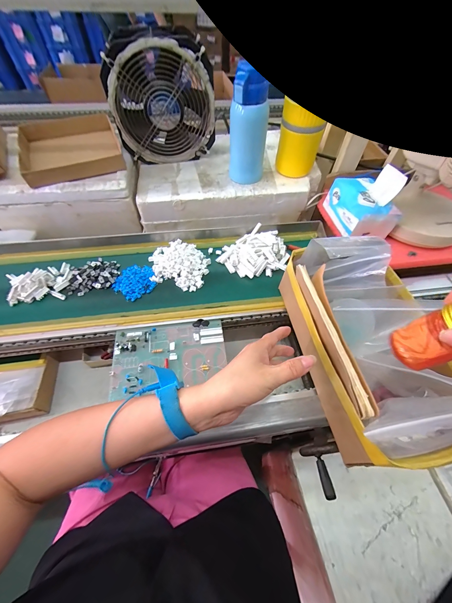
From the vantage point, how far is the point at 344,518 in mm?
486

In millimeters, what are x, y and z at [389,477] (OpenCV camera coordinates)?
(347, 374, 520)

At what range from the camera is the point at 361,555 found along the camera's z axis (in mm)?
455

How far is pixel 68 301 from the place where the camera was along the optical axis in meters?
0.469

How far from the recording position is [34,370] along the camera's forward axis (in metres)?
0.480

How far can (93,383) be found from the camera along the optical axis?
1.614 feet

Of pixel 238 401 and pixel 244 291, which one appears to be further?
pixel 244 291

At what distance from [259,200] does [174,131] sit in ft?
0.819

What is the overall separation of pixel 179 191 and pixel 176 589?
0.621m

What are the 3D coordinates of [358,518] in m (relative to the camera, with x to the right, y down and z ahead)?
(0.262, 0.430, 0.485)

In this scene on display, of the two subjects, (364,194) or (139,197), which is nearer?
(364,194)

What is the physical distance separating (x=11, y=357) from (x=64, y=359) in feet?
0.284

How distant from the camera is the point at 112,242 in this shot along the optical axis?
1.801 ft

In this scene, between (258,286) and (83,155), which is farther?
(83,155)

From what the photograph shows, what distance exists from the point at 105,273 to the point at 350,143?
0.604 m

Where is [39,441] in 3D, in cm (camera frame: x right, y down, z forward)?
(-18.0, 13.5, 23.6)

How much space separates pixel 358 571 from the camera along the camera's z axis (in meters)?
0.443

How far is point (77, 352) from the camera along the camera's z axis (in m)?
0.508

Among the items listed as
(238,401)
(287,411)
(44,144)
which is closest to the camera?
(238,401)

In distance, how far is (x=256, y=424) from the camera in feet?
1.157

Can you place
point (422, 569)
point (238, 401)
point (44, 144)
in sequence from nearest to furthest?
point (238, 401)
point (422, 569)
point (44, 144)

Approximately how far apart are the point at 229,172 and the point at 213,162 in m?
0.064

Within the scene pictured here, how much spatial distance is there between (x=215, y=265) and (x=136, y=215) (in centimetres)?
24.9
